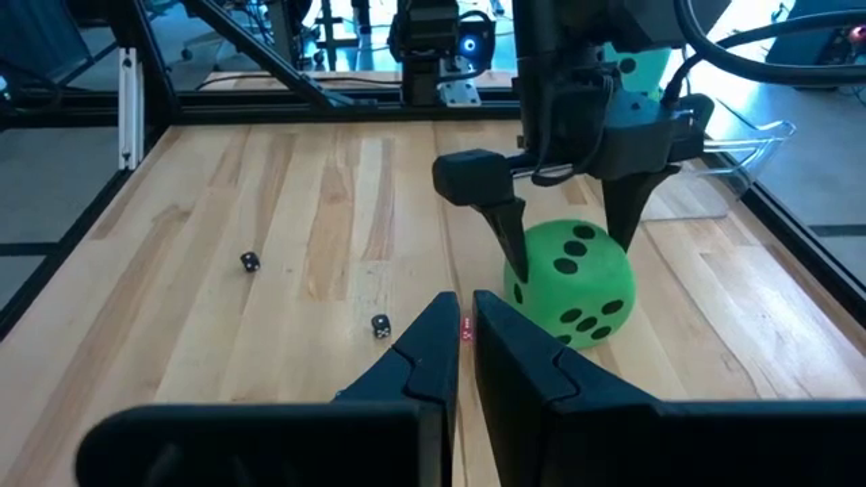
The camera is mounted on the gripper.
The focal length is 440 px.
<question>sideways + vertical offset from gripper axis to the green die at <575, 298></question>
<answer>8.9 cm to the right; 8.8 cm down.</answer>
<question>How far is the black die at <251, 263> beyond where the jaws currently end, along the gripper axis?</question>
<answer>28.1 cm.</answer>
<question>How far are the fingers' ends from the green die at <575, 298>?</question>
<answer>21.7 cm.</answer>
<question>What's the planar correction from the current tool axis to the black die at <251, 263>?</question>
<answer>17.9 cm to the left; 10.7 cm down.</answer>
